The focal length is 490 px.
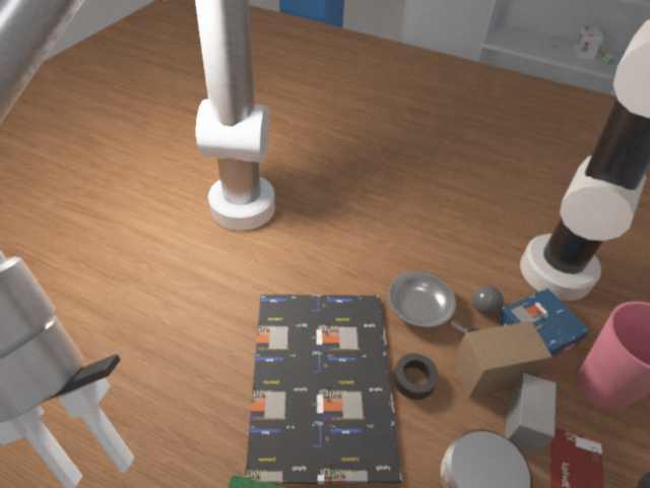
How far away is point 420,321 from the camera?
63.8cm

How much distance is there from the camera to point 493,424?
55.5 cm

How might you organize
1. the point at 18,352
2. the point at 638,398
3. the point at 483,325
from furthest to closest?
the point at 483,325 > the point at 638,398 > the point at 18,352

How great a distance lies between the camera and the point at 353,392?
563 mm

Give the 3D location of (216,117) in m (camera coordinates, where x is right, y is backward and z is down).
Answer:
(-0.137, -0.625, -0.160)

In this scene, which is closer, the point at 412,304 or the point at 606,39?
the point at 412,304

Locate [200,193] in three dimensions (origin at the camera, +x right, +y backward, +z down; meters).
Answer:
(-0.200, -0.792, -0.081)

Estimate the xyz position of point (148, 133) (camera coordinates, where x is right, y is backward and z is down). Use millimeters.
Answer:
(-319, -893, -199)

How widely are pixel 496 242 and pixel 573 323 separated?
0.17m

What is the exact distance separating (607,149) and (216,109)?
17.89 inches

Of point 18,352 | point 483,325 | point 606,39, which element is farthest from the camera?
point 606,39

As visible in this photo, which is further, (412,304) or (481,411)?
(412,304)

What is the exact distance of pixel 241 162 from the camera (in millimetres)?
669

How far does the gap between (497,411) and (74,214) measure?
65.1cm

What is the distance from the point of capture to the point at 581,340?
24.55 inches

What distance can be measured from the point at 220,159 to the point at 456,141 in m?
0.46

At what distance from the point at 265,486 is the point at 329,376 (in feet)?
0.47

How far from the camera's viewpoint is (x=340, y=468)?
50.7cm

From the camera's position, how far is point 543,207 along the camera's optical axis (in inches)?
31.61

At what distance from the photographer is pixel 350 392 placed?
0.56 m

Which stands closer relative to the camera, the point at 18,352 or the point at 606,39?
the point at 18,352

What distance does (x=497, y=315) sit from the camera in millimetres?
656

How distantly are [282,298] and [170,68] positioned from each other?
2.166 ft
